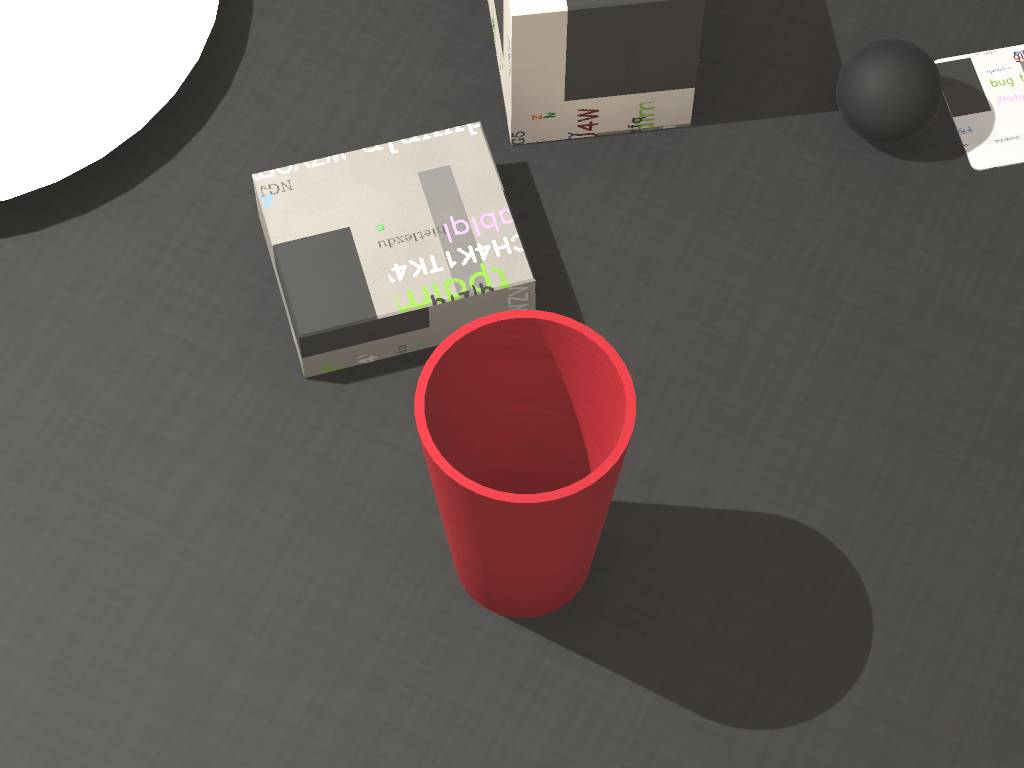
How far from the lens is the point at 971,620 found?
765 millimetres

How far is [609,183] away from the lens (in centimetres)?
85.5

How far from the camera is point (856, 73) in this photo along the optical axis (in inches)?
33.05

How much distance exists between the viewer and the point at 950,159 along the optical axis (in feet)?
2.825

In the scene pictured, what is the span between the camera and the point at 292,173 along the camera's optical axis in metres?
0.821

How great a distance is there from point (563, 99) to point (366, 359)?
0.125 m

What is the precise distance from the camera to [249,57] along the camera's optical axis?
2.901ft

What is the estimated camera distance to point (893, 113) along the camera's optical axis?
835 millimetres

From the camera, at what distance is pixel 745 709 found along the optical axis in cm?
74.9

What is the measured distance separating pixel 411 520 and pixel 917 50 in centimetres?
26.0

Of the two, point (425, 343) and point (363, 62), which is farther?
point (363, 62)

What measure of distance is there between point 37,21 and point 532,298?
0.238 m

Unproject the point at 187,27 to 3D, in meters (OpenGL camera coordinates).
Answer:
(-0.125, 0.137, -0.868)

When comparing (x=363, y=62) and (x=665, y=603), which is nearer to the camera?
(x=665, y=603)

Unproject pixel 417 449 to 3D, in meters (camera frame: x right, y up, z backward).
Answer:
(-0.033, -0.023, -0.797)

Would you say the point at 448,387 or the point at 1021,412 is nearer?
the point at 448,387

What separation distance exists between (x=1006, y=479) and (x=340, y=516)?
9.22 inches
